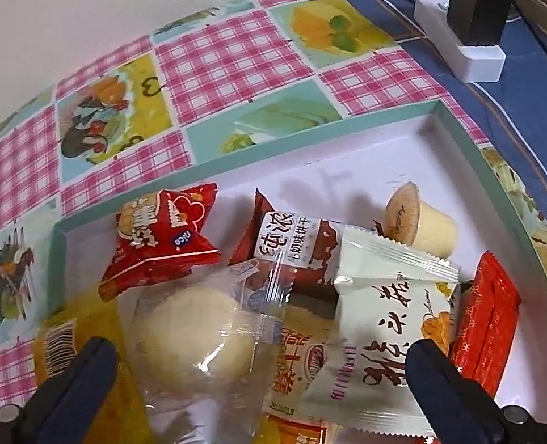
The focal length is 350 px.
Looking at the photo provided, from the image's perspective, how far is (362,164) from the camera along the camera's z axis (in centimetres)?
22.4

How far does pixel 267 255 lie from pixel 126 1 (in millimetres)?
317

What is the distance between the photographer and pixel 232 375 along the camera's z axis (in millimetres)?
147

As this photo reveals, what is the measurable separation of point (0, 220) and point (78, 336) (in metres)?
0.221

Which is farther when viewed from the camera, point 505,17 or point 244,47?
point 244,47

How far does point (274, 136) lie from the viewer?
0.249m

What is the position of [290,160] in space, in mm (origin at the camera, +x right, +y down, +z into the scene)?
(11, -40, 225)

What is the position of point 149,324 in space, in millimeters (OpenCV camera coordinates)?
(-60, 49, 156)

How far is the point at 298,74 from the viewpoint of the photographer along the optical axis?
27.6 cm

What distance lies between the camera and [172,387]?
0.147 m

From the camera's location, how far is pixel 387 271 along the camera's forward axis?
146mm

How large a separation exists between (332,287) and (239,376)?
5.8cm

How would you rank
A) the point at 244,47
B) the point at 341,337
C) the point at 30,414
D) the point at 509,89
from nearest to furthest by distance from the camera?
the point at 30,414
the point at 341,337
the point at 509,89
the point at 244,47

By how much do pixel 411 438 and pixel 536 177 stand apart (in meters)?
0.197

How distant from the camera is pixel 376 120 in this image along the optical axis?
21.5 cm

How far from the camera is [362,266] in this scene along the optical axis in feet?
0.486

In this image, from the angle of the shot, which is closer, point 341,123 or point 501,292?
point 501,292

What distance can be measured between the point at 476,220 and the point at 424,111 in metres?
0.080

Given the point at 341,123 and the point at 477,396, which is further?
the point at 341,123

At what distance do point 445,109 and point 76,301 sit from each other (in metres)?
0.251

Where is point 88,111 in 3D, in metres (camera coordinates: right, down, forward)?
(-0.177, -0.109, 0.294)

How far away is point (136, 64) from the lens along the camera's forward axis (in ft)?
1.006

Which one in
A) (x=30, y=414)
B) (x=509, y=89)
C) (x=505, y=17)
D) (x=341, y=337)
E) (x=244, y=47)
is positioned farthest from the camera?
(x=244, y=47)
